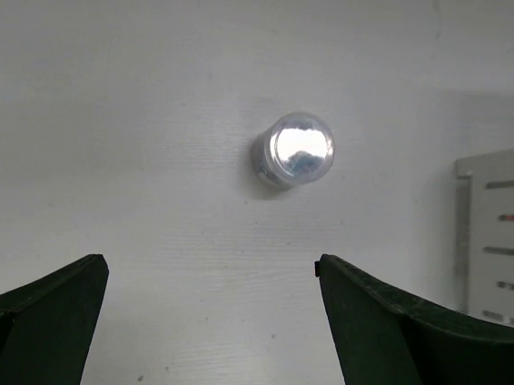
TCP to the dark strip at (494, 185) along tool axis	6 inches
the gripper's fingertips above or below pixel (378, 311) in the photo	Above
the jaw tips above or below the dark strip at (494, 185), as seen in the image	Below
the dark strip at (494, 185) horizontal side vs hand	Right
